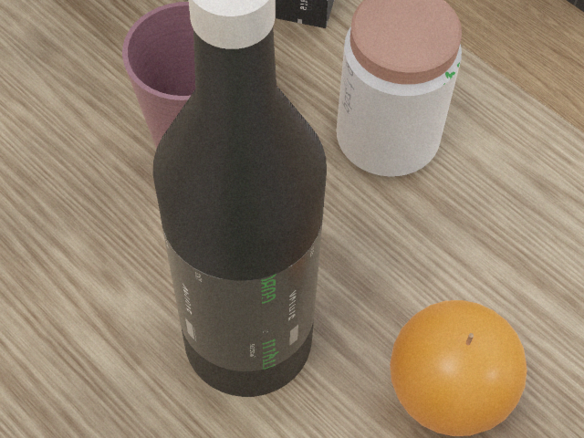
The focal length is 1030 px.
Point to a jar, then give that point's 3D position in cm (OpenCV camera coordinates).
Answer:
[397,83], at (6.0, -7.7, 58.2)

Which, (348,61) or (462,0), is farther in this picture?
(462,0)

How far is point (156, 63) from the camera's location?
63.3 centimetres

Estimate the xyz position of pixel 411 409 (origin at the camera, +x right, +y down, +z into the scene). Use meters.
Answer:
(0.064, 0.102, 0.552)

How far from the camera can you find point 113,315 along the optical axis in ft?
2.02

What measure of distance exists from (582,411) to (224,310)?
0.23 m

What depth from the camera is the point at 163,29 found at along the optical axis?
618 millimetres

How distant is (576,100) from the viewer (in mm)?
1659

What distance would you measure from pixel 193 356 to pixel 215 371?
0.054 feet

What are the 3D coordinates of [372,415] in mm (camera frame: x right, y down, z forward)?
(46, 112, 588)

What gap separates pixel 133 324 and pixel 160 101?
13.5cm

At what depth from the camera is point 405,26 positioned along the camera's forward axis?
58.7 centimetres

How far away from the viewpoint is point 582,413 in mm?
591

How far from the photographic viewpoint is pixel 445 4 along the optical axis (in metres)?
0.60

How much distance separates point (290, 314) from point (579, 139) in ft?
0.91

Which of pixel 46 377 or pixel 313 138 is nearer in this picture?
pixel 313 138

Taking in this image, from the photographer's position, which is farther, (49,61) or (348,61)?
(49,61)

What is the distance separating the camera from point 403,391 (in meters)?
0.55
